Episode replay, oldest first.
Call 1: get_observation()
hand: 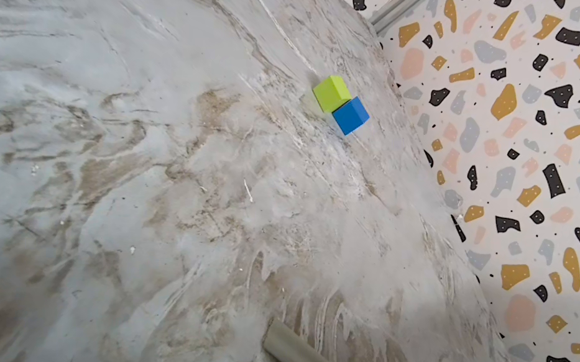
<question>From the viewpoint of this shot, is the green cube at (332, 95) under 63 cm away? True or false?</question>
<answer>True</answer>
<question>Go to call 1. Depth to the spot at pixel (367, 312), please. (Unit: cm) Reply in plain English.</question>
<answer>It's roughly 38.4 cm from the lens.</answer>
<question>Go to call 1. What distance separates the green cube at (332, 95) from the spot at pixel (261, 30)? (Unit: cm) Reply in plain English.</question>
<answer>I get 10.2 cm.</answer>
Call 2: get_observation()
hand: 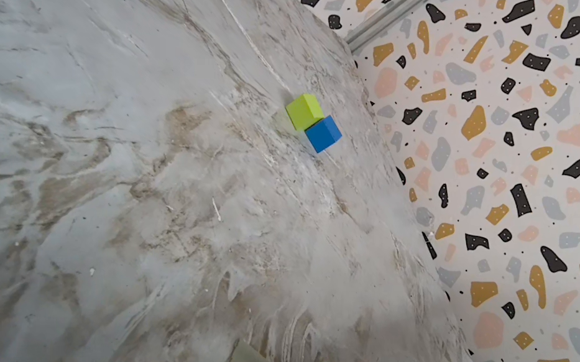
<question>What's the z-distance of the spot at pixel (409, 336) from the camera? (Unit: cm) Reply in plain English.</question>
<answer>It's 50.3 cm away.</answer>
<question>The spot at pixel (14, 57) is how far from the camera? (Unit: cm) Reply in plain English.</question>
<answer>About 26.6 cm from the camera.</answer>
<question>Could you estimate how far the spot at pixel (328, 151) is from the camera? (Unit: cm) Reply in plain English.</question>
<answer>Roughly 55.1 cm.</answer>
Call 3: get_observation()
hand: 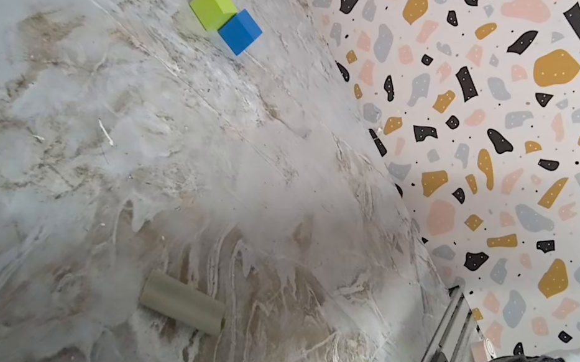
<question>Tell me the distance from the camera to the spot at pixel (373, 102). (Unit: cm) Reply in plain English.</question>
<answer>Around 77.4 cm.</answer>
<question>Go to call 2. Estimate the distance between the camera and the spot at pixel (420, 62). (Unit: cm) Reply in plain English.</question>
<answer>That's 83.1 cm.</answer>
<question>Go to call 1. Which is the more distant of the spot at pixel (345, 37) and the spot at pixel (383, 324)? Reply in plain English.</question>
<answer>That would be the spot at pixel (345, 37).</answer>
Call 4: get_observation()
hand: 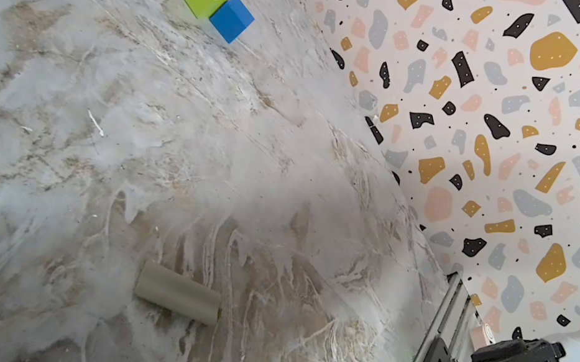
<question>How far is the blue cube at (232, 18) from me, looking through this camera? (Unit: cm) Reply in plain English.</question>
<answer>That's 46.2 cm.</answer>
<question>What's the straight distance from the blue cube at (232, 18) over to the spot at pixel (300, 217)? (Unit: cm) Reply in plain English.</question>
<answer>Around 21.1 cm.</answer>
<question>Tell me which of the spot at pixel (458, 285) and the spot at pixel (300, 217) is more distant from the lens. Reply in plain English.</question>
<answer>The spot at pixel (458, 285), I'd say.</answer>
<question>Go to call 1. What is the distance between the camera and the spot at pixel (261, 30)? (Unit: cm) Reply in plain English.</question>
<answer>Approximately 47.0 cm.</answer>
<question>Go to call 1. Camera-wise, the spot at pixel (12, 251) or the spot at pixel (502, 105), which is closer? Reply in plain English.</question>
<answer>The nearer one is the spot at pixel (12, 251).</answer>
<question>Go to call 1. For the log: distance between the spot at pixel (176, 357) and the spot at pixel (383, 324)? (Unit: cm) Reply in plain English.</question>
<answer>They're about 22.4 cm apart.</answer>
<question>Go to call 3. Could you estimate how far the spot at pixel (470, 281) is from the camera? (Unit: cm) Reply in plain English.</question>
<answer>Somewhere near 71.3 cm.</answer>
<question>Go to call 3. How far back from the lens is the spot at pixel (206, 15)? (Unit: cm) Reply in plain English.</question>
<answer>45.3 cm, roughly.</answer>
